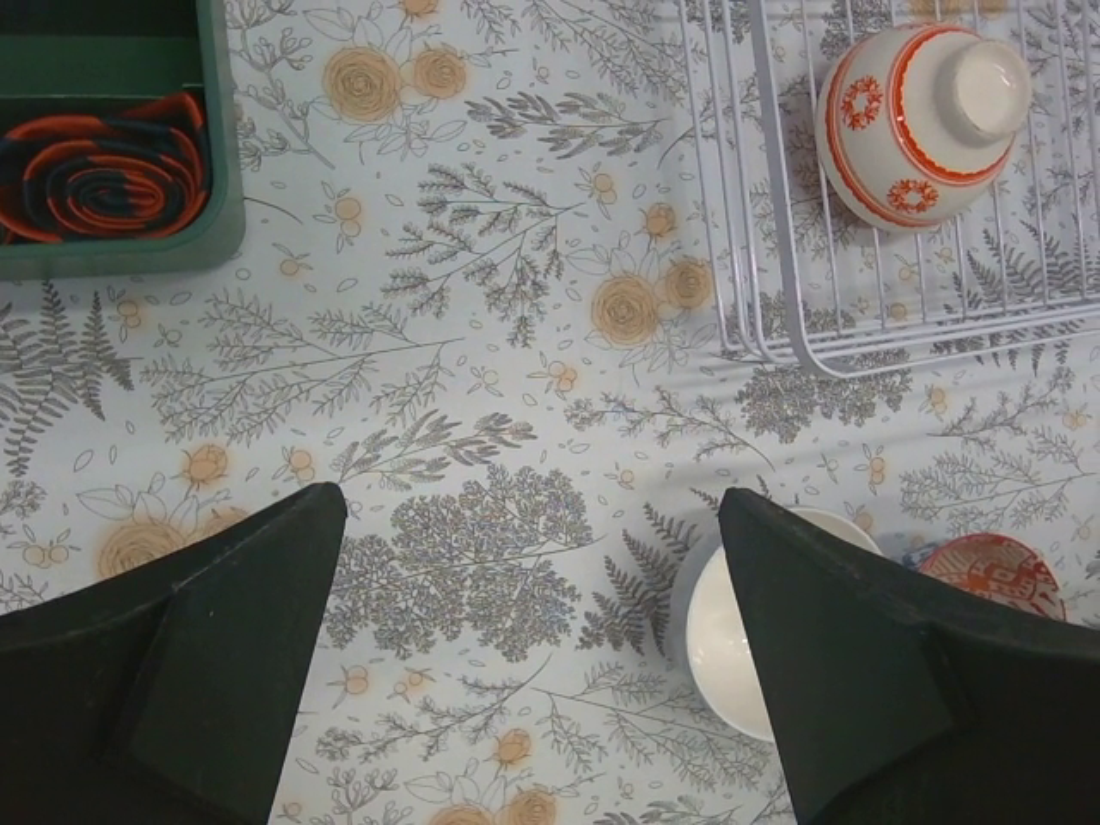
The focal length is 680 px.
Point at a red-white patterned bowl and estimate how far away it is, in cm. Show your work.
Position in the image: (922, 107)
Opposite edges: (823, 83), (1004, 163)
Apparent span = √((1004 - 823)² + (163 - 83)²) = 198 px
Actual span ≈ 10.3 cm
Depth = focal length · actual span / apparent span = 680 · 10.3 / 198 = 35.4 cm
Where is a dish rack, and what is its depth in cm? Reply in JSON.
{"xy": [827, 293], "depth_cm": 40.6}
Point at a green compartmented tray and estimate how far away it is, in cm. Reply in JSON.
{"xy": [74, 55], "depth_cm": 31.6}
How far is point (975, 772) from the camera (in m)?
0.066
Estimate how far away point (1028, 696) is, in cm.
5.7
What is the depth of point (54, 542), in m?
0.320
